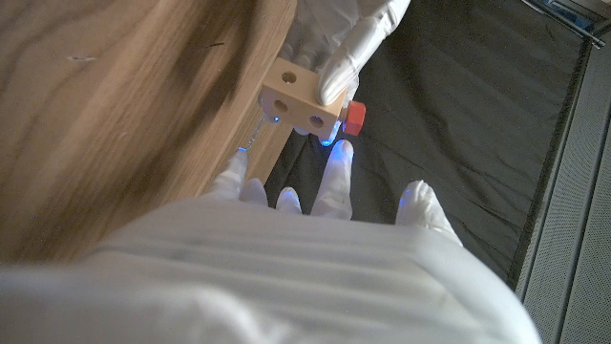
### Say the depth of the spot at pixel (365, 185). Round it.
66 centimetres

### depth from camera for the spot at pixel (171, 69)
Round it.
17 centimetres

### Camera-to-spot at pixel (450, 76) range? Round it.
72 centimetres

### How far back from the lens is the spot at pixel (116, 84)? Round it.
14 centimetres

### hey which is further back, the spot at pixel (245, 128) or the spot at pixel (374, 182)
the spot at pixel (374, 182)

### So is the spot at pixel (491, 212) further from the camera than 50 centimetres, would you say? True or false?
true

